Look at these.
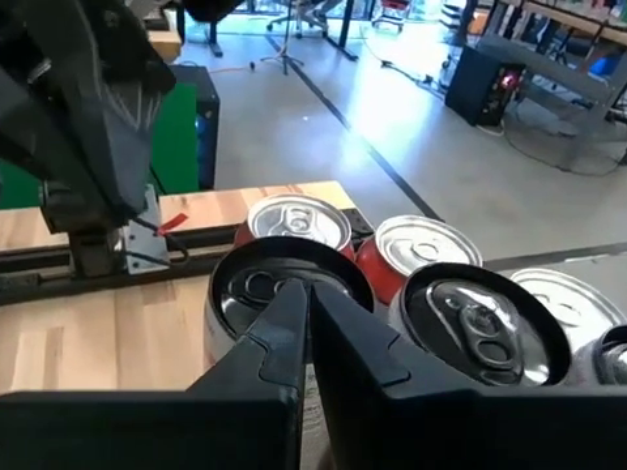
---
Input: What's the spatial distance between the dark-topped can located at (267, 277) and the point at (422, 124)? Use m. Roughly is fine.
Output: The point at (422, 124) lies at a distance from the dark-topped can located at (267, 277) of about 3.2 m.
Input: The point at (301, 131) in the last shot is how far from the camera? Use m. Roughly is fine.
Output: The point at (301, 131) in the last shot sits 2.8 m from the camera.
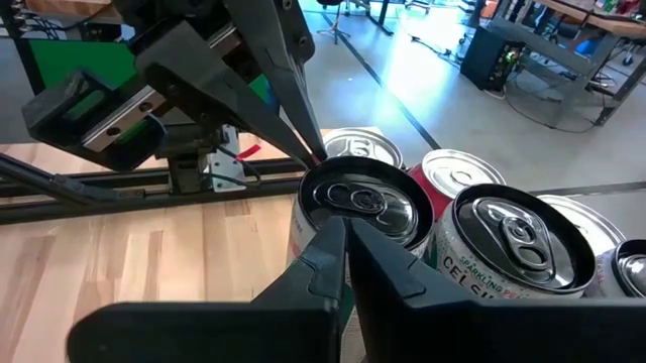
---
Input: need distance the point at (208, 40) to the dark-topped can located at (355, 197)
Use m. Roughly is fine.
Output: The distance from the point at (208, 40) to the dark-topped can located at (355, 197) is 0.1 m.
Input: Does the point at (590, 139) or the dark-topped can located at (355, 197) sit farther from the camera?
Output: Of the point at (590, 139) and the dark-topped can located at (355, 197), the more distant from the viewpoint is the point at (590, 139).
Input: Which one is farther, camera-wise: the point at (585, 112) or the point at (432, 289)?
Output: Checking the point at (585, 112) against the point at (432, 289), the farther from the camera turns out to be the point at (585, 112).
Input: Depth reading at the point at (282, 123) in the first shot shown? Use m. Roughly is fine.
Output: The camera is separated from the point at (282, 123) in the first shot shown by 2.9 m.
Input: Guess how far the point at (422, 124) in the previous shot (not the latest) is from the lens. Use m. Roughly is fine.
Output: The scene depth at the point at (422, 124) in the previous shot (not the latest) is 3.2 m.
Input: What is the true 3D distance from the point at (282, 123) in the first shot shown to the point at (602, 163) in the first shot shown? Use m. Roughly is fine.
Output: Measured in 3D, the distance from the point at (282, 123) in the first shot shown to the point at (602, 163) in the first shot shown is 2.2 m.
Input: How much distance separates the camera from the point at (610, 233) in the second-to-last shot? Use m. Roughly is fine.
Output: The z-distance from the camera to the point at (610, 233) in the second-to-last shot is 2.4 m.
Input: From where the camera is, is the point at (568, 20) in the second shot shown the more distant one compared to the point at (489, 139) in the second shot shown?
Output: Yes.
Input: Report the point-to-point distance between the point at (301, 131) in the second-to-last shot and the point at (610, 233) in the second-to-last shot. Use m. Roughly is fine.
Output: The estimated distance from the point at (610, 233) in the second-to-last shot to the point at (301, 131) in the second-to-last shot is 1.8 m.
